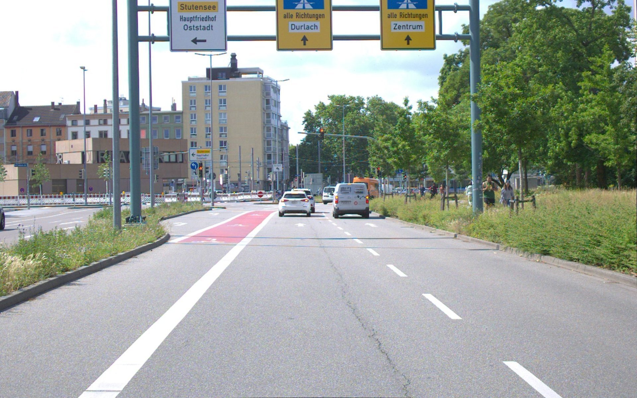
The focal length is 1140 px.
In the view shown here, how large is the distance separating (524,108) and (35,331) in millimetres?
19366

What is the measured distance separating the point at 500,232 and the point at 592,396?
846 inches

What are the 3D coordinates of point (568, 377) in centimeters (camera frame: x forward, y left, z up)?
(883, -196, -141)

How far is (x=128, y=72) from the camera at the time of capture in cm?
2978

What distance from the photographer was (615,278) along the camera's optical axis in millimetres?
17590

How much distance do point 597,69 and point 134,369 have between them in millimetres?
61637

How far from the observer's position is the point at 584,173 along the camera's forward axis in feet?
253

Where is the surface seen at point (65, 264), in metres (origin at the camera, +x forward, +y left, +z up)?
(16.61, 3.67, -1.02)

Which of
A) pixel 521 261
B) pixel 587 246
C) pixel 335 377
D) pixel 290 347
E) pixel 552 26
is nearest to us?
pixel 335 377

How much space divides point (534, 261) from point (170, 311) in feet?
36.2

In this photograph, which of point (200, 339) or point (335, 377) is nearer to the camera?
point (335, 377)

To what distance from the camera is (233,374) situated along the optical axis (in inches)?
353

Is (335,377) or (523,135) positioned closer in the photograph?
(335,377)

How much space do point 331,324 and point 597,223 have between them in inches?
330

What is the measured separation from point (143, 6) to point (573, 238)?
1906 cm

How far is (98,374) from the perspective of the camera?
883 cm

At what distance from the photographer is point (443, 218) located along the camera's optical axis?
40.5 meters

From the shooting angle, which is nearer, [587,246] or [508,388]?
[508,388]

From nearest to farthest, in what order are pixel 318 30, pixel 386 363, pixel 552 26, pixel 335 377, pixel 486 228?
pixel 335 377, pixel 386 363, pixel 486 228, pixel 318 30, pixel 552 26

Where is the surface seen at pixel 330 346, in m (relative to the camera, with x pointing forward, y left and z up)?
(10.44, -0.13, -1.38)

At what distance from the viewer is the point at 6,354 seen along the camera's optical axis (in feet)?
32.2

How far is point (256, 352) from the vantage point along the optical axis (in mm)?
10038

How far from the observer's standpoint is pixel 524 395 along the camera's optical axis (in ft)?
26.5
